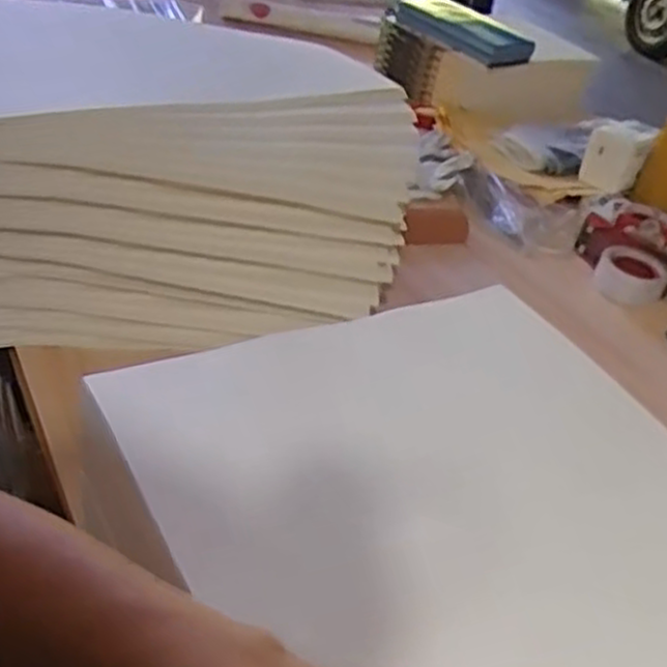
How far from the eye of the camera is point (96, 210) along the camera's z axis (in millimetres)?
791

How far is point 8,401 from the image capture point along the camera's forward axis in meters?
1.803

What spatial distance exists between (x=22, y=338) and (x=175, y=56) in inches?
20.95

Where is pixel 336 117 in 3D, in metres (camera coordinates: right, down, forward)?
(0.002, -0.242, 0.900)

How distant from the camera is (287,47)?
3.797 feet

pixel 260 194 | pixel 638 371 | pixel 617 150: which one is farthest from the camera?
pixel 617 150

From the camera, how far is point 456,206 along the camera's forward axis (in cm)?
127.5

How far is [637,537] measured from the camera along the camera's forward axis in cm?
51.8

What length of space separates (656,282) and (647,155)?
0.312 m

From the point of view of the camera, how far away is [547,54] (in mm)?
1615

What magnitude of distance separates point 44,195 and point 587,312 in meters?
0.741

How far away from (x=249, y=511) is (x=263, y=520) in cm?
1.0

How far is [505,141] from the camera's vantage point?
144.5 cm

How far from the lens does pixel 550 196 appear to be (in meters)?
1.302

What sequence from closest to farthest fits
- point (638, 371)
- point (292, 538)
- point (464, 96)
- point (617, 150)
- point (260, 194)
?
point (292, 538) < point (260, 194) < point (638, 371) < point (617, 150) < point (464, 96)

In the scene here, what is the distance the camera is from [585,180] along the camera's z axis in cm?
137.5

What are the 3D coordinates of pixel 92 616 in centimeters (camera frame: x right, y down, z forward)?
(-10.7, 12.6, 34.5)

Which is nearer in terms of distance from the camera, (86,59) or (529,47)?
(86,59)

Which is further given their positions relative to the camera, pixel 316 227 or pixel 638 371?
pixel 638 371

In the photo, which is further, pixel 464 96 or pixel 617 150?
pixel 464 96

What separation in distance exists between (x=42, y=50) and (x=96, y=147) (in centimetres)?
49.0

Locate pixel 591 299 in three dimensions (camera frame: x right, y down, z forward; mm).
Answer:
(366, -47, 1140)

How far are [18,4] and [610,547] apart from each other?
103.1 cm
